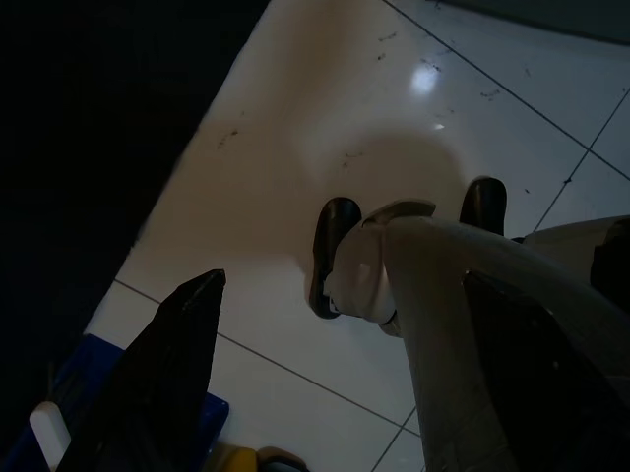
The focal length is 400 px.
**Question:** From where this photo was taken, how far away is the white tile floor at pixel [325, 88]?
**Answer:** 22.4 inches

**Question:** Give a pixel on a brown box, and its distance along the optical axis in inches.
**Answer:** The camera can't see the brown box from here.

